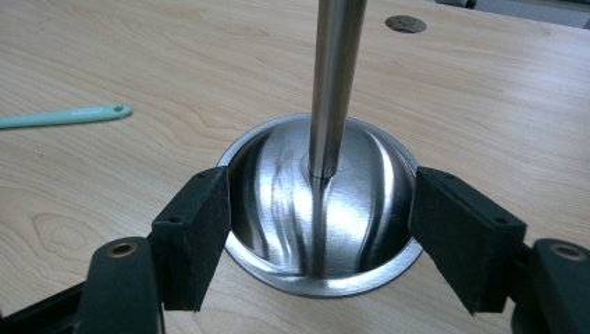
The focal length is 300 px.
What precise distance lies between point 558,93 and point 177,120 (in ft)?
1.111

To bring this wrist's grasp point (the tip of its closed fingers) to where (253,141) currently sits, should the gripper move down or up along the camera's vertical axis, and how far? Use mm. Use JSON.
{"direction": "up", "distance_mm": 28}

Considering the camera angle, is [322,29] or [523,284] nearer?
[523,284]

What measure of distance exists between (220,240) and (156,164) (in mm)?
147

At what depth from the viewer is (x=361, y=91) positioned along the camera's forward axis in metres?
0.275

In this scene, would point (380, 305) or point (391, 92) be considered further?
point (391, 92)

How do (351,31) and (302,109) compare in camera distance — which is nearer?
(351,31)

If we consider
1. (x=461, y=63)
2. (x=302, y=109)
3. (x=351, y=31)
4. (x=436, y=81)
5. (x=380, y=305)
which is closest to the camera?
(x=351, y=31)

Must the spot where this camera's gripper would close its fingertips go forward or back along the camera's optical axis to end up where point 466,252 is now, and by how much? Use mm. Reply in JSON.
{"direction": "back", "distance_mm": 36}

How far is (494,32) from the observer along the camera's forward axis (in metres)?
0.350

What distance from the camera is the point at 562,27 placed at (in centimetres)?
35.8

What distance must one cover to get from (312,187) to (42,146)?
0.687 ft

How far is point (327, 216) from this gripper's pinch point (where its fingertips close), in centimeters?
7.2

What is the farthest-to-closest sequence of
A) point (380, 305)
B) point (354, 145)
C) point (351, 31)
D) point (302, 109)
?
point (302, 109), point (354, 145), point (380, 305), point (351, 31)

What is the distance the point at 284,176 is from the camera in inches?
7.87

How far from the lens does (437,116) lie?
252 mm

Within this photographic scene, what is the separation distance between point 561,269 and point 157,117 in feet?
0.858

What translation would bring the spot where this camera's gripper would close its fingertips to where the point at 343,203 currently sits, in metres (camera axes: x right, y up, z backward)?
(0.021, -0.014, -0.073)

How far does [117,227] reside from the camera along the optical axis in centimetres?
18.4

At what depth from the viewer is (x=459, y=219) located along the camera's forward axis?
0.078 meters

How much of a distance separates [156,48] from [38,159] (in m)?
0.169

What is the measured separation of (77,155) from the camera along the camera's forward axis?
223mm

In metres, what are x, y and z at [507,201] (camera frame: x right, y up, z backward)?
(0.140, -0.022, -0.196)

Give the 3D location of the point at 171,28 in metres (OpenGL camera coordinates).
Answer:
(-0.145, 0.167, -0.359)

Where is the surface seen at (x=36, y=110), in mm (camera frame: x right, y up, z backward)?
(-221, 49, -257)

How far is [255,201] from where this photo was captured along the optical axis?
0.618 feet

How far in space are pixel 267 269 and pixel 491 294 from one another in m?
0.113
